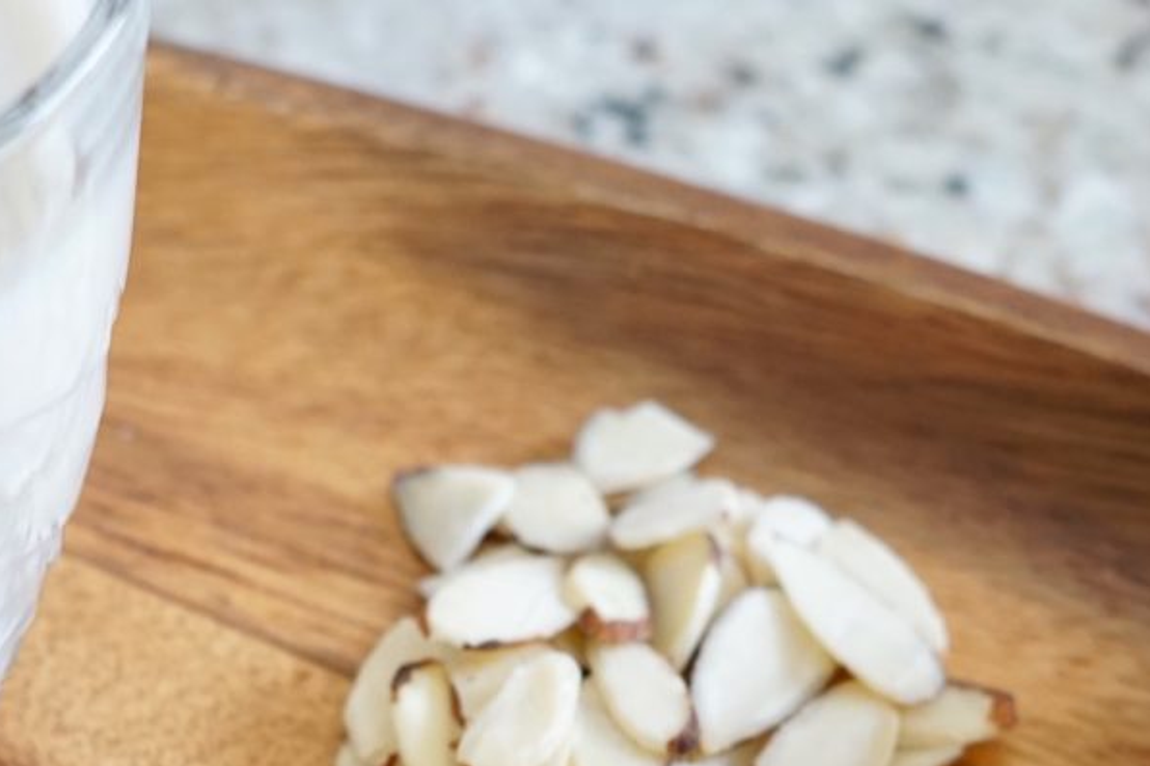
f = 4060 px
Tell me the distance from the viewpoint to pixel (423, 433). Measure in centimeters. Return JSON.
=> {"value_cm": 41.0}
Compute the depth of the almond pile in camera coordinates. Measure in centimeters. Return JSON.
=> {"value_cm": 37.6}
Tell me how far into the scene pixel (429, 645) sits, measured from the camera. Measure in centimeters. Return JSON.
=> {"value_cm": 38.3}
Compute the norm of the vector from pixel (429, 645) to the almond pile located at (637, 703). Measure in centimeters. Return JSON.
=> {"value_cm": 2.1}
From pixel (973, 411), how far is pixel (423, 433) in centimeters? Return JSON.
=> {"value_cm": 5.5}
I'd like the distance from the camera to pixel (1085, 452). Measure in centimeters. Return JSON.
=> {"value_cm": 40.4}
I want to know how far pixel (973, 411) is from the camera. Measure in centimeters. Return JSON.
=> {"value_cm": 40.8}
